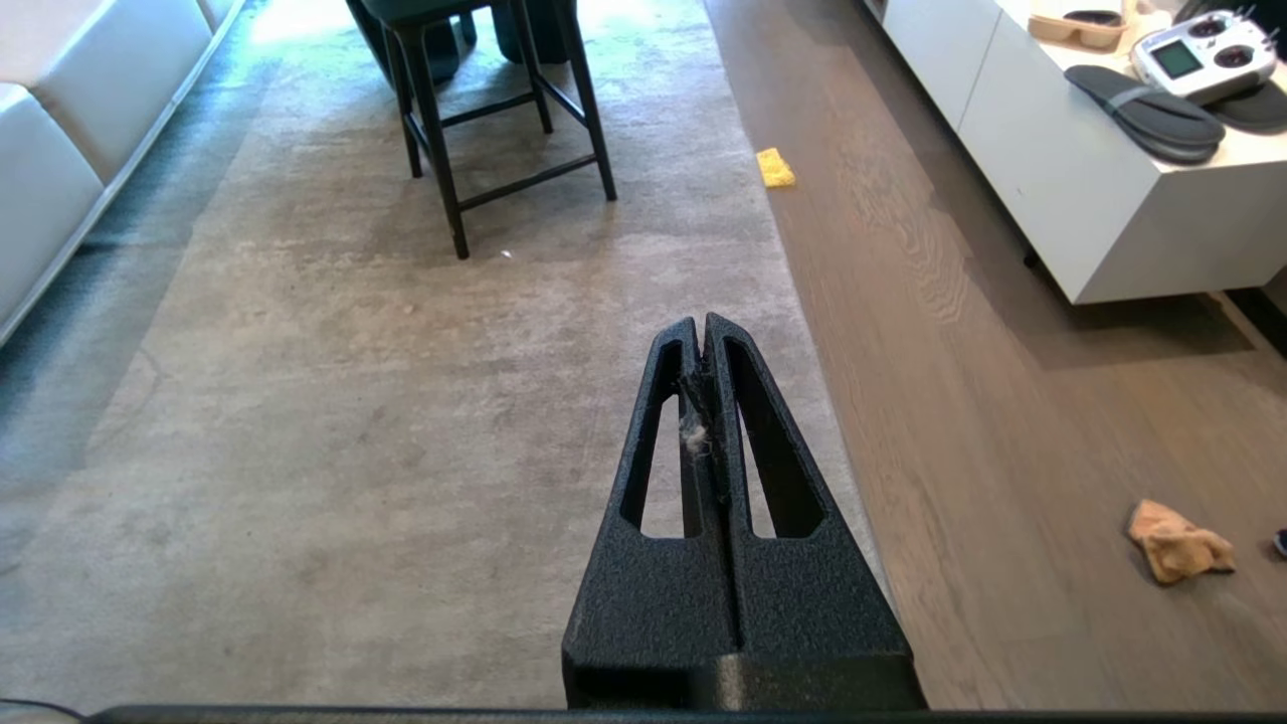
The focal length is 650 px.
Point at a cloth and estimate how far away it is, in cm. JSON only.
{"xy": [1176, 540], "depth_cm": 96.2}
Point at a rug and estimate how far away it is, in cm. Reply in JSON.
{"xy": [352, 401], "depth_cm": 127.2}
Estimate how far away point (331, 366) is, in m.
1.33
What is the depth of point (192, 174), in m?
1.77
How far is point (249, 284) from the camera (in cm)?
148.7
